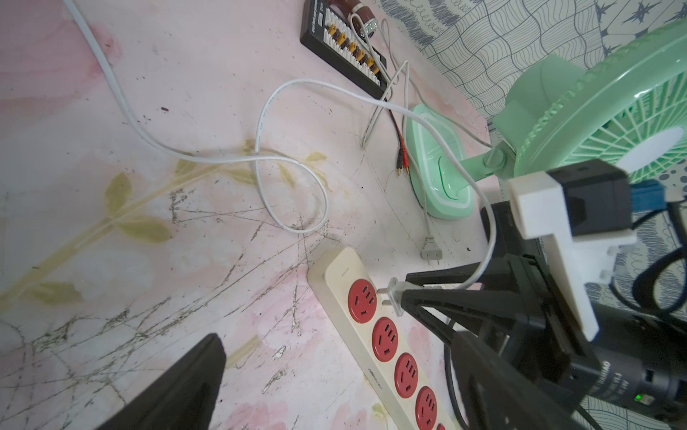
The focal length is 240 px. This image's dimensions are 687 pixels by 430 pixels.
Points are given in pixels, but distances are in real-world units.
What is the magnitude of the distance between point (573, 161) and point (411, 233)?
193 millimetres

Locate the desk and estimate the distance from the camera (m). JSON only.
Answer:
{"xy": [185, 111], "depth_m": 0.194}

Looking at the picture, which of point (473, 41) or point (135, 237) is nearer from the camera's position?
point (135, 237)

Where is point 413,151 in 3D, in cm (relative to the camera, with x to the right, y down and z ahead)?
(12.1, -8.8, 38.9)

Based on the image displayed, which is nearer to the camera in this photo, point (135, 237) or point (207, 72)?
point (135, 237)

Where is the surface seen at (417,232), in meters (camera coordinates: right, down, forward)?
(0.121, 0.033, 0.372)

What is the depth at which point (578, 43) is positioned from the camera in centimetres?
55.3

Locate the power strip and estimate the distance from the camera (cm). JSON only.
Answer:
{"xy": [336, 266], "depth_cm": 21.8}

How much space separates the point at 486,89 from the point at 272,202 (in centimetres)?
72.0

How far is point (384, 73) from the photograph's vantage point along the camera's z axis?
364mm

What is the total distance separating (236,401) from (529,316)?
0.670 ft

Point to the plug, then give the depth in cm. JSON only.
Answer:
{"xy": [394, 296], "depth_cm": 20.7}

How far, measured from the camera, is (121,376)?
0.460ft

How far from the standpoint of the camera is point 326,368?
0.222m

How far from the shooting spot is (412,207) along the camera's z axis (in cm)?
37.8

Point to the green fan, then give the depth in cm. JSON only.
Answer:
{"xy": [446, 179], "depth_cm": 41.9}

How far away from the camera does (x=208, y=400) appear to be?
0.085 metres

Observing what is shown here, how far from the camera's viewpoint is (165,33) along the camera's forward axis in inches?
7.76

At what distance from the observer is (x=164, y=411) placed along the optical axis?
0.211 ft

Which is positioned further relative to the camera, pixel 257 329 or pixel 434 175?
pixel 434 175

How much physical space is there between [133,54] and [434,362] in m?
0.440
